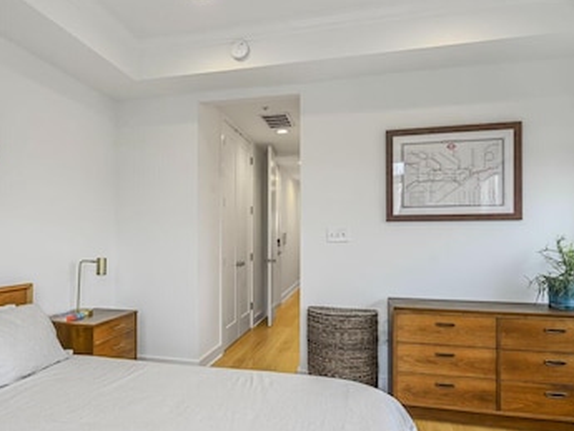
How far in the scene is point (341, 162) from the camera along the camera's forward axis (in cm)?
346

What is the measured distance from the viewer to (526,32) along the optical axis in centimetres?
288

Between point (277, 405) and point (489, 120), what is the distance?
8.74 feet

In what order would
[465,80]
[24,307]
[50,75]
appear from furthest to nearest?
[465,80] > [50,75] > [24,307]

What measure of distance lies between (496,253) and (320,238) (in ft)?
4.11

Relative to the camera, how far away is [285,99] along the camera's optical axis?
3635mm

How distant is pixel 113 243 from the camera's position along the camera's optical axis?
3604 mm

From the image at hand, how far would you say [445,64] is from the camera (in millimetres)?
3274

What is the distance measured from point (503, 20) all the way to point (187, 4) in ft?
6.61

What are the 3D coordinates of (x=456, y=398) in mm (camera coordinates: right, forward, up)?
(1040, 2791, -1165)

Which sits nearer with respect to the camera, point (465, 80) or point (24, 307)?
point (24, 307)

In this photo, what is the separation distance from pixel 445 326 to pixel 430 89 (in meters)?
1.76

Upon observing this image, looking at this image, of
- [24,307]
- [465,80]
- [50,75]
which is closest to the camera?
[24,307]

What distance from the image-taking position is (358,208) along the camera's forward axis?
3426 millimetres

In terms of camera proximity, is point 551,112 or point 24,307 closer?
point 24,307

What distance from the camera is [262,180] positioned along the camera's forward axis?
19.9 ft

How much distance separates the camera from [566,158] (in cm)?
326

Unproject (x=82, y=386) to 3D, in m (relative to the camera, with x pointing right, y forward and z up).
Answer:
(-0.92, 1.72, -0.77)

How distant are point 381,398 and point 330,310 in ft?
4.32

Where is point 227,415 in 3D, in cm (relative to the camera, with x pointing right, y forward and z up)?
(-23, 151, -75)

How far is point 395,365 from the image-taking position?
2850mm

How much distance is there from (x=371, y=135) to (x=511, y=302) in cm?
157
